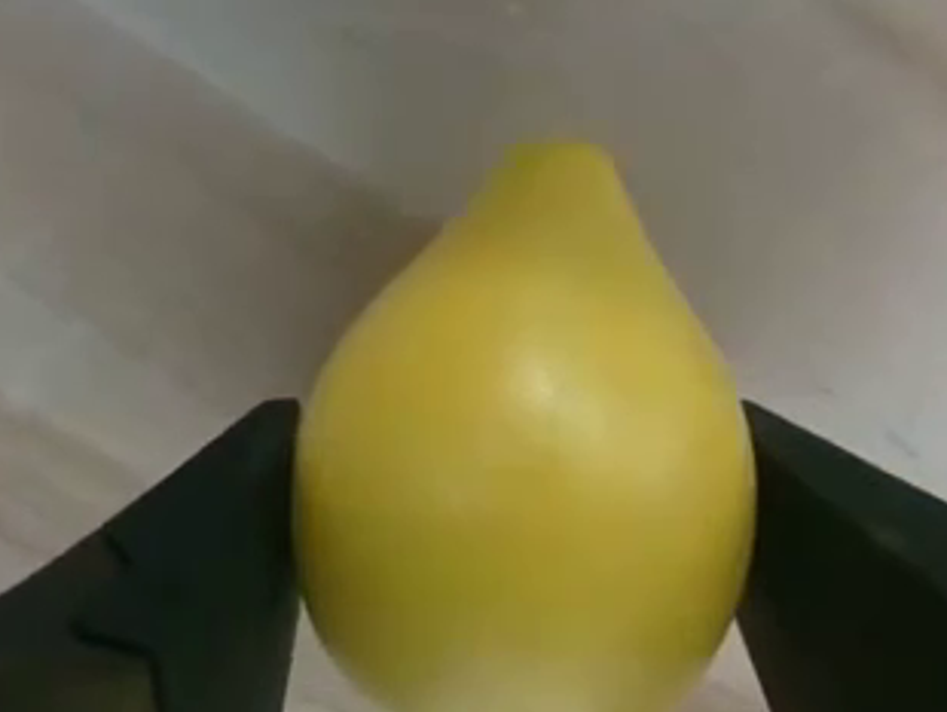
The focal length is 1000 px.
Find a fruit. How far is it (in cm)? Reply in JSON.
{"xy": [520, 466], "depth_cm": 8.2}
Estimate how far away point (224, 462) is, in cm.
8.9
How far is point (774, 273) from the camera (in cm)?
11.6
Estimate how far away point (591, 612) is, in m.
0.082
